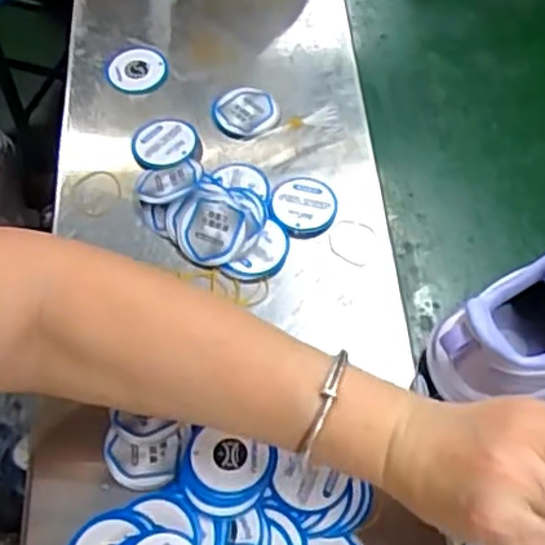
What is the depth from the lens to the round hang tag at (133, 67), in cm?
61.4
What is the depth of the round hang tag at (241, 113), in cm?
59.0
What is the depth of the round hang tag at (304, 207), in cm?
54.5
